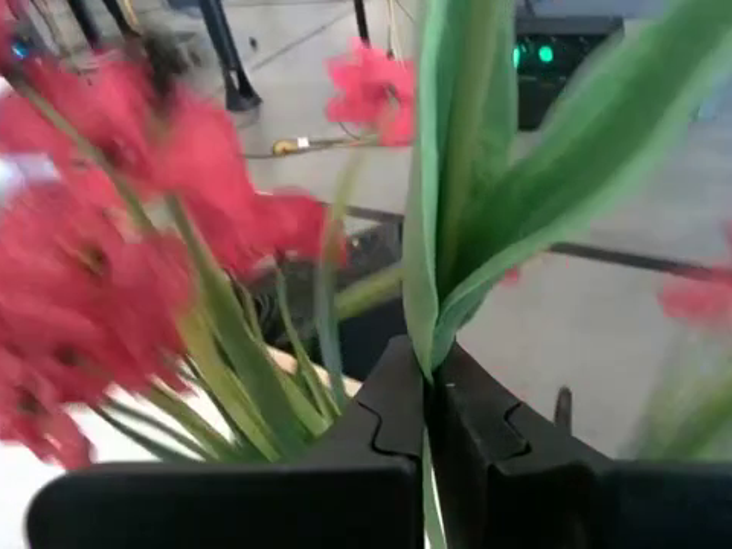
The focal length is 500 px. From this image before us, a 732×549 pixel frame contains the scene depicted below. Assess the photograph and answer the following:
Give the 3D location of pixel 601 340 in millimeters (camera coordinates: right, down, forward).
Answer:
(716, 202, 1477)

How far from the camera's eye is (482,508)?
0.063 meters

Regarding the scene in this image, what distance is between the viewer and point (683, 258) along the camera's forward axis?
1682 millimetres

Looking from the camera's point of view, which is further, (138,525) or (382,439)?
(382,439)

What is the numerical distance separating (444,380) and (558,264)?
1822 millimetres

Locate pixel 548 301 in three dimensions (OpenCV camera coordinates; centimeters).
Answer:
(61.1, 9.0, 163.8)

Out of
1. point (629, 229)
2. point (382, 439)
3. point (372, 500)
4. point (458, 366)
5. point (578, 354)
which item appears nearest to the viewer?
point (372, 500)

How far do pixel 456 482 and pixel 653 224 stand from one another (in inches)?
82.28

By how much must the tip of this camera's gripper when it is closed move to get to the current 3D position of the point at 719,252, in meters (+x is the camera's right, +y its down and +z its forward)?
(1.218, -0.096, 1.570)

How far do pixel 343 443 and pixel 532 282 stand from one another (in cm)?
176.3

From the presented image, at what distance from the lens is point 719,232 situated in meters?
1.762

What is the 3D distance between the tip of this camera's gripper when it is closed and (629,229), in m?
2.016

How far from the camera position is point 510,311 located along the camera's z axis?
5.349 ft

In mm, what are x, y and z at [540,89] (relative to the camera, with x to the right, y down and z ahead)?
(862, -913, 2411)

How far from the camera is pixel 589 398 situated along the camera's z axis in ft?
4.356

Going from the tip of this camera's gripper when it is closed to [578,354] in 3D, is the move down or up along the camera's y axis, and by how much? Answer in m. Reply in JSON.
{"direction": "down", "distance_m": 0.219}

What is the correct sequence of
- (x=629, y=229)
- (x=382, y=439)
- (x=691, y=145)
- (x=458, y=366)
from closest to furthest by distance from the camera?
(x=382, y=439), (x=458, y=366), (x=629, y=229), (x=691, y=145)

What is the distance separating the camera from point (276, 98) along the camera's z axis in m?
3.323

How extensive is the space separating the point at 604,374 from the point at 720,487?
1.521 meters

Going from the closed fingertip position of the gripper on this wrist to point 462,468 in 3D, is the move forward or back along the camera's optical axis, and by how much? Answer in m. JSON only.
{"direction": "back", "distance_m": 0.036}

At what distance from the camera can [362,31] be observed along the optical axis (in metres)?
3.145

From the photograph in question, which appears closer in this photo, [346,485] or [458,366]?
[346,485]

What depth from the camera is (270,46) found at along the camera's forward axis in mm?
4008

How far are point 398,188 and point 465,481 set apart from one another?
7.645ft

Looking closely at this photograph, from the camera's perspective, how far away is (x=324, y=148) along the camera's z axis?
8.904 feet

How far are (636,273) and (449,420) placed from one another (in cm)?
183.4

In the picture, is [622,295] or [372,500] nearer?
[372,500]
